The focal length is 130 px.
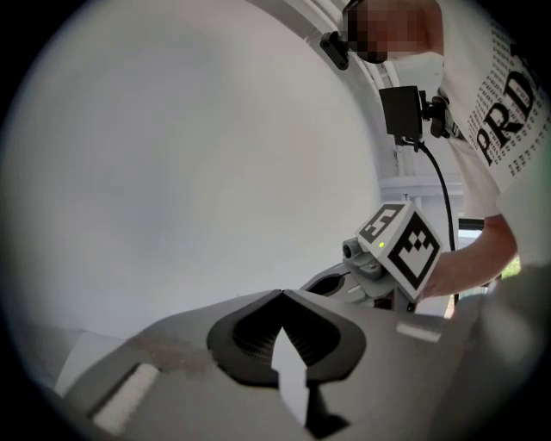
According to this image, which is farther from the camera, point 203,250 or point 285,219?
point 285,219

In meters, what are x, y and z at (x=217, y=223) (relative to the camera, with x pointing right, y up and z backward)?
(-0.153, -0.005, -0.316)

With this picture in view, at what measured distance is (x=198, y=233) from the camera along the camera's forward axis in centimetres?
28.5

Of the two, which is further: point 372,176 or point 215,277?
point 372,176

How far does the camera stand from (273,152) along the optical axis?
42.6cm

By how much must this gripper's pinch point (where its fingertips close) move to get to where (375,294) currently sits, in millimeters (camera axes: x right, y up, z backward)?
(84, -14, 16)

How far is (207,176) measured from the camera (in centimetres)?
29.7

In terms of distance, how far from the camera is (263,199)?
40.7 cm

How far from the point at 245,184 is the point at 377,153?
2.22 meters

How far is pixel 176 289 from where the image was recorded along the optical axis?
0.801 feet

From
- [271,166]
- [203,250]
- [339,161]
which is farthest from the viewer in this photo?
[339,161]

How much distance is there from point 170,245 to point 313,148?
67.9 cm

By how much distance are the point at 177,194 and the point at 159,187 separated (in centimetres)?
4.5

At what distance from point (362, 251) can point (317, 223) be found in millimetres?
465

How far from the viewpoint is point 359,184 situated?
100.7 cm

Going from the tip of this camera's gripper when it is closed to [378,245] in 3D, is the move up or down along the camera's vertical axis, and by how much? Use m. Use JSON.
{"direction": "up", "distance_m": 0.031}

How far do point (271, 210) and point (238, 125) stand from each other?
295 millimetres

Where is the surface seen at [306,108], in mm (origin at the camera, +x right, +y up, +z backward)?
(153, 595, -550)

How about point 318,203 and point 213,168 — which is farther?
point 318,203

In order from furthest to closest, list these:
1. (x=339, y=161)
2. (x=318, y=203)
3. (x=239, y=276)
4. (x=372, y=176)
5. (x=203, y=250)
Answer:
(x=372, y=176), (x=339, y=161), (x=318, y=203), (x=239, y=276), (x=203, y=250)

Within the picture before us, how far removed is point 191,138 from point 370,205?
1.58 metres

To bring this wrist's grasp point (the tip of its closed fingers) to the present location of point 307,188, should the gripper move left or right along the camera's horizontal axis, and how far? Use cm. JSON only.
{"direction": "right", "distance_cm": 12.5}

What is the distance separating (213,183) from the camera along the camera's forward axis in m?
0.31

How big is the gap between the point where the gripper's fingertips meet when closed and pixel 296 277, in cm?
43.9

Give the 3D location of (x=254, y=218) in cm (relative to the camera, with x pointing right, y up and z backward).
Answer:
(-6.8, 0.9, -38.7)

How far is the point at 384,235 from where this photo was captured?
0.10 metres

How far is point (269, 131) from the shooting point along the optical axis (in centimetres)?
41.3
